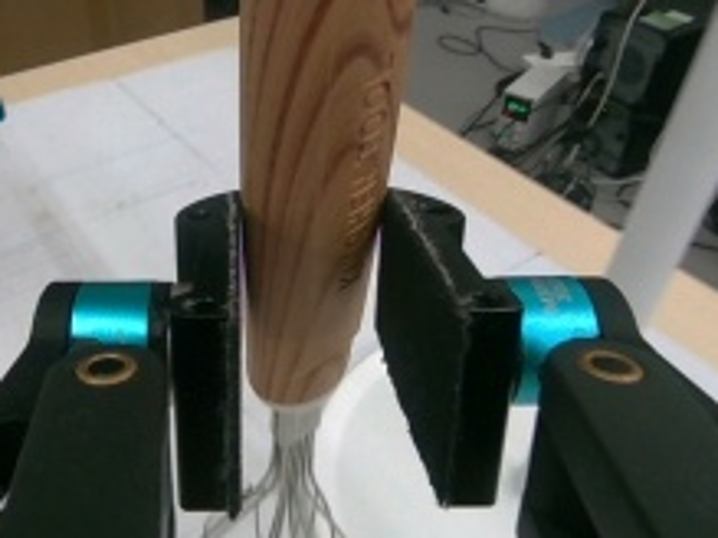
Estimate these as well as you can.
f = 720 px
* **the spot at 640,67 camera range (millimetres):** 1606
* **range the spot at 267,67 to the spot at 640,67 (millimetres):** 1687
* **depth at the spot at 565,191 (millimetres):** 1706
